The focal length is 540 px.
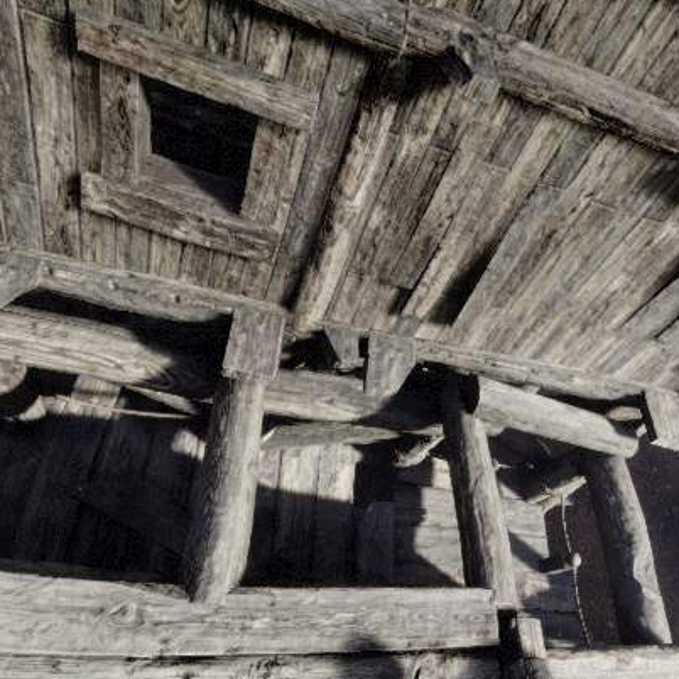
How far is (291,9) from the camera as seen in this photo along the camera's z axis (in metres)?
2.95

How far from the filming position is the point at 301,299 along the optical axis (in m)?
4.84

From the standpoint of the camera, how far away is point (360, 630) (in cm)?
375

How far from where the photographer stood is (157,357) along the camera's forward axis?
5.30 meters

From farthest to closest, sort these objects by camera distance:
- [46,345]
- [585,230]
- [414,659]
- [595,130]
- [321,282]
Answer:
1. [46,345]
2. [321,282]
3. [585,230]
4. [414,659]
5. [595,130]

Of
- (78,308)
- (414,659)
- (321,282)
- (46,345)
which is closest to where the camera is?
(414,659)

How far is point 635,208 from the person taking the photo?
388cm

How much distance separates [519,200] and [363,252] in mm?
1299

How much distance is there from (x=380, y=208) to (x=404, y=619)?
2.99m

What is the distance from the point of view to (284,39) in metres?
3.23

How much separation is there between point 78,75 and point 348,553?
19.2 feet

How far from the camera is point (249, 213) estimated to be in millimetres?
4154

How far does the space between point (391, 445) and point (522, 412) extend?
7.82 feet

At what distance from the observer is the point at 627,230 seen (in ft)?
13.3

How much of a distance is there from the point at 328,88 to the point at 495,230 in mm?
1660

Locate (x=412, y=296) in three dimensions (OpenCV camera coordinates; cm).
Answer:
(67, -38, 469)

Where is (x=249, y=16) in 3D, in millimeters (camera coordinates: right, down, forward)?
(-494, -1854, 3154)

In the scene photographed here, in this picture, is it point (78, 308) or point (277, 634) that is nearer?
point (277, 634)

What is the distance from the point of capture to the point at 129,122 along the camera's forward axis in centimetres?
367

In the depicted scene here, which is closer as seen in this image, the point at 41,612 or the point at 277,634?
the point at 41,612

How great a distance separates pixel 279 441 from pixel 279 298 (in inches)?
98.7

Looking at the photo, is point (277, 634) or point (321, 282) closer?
point (277, 634)

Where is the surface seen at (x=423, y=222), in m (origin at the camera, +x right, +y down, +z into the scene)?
(0.66, -0.91, 4.09)
